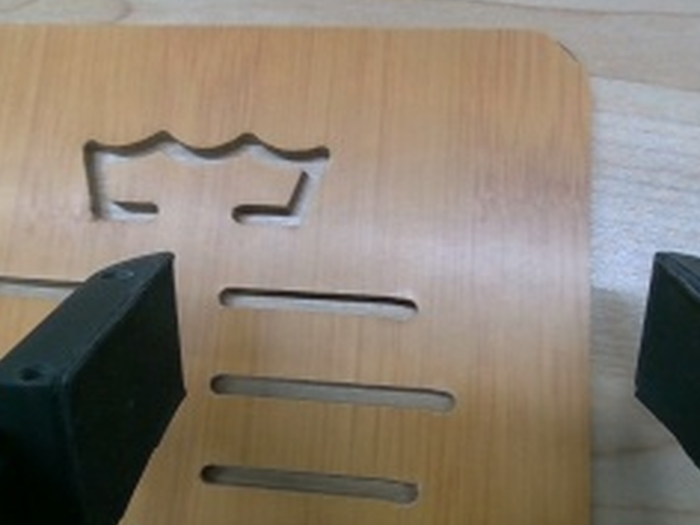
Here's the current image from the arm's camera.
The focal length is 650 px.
What is the distance between the camera and the trivet at column 220, row 194?

~12.1 centimeters

How much distance separates the camera from the point at column 253, row 57?

~12.4 centimeters

What's the camera depth reading for the point at column 627, row 4?

~11.9 centimeters

Camera-to-point at column 354, row 309 range?

~11.5 centimeters

Depth of the point at column 395, row 286 from the viewer?

~11.4 centimeters

At what distance from the camera does the point at column 34, row 75 appear?

~13.0 centimeters

Find the depth of the point at column 493, row 63.

~11.9 centimeters

Judging from the image, how far is the point at column 493, row 63 from the trivet at column 220, row 194?

~5.6 centimeters

